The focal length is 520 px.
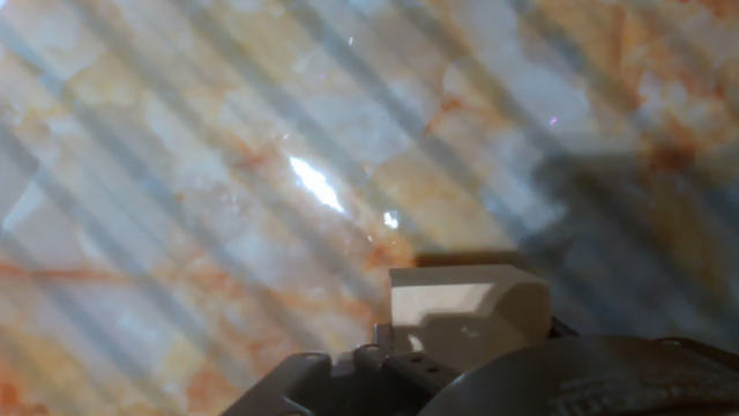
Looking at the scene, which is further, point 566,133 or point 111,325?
point 111,325

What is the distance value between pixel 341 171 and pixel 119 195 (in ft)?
0.438

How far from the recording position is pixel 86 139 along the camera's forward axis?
31.2cm

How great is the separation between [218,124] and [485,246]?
0.171 m

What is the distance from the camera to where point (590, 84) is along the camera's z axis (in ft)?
0.964

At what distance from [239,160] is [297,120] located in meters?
0.041

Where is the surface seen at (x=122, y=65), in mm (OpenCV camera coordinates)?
(-149, -85, 309)

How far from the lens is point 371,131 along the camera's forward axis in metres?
0.302

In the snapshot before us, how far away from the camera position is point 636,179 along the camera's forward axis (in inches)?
11.60

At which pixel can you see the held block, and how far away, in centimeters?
(463,306), 18.5 centimeters

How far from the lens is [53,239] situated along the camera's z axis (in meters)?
0.316

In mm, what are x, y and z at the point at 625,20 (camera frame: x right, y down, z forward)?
(138, -106, 292)

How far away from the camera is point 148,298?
314 mm

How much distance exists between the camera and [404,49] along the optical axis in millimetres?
299

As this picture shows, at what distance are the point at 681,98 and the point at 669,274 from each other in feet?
0.323

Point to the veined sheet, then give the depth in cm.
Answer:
(208, 173), 30.9 cm

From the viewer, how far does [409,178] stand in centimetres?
30.2
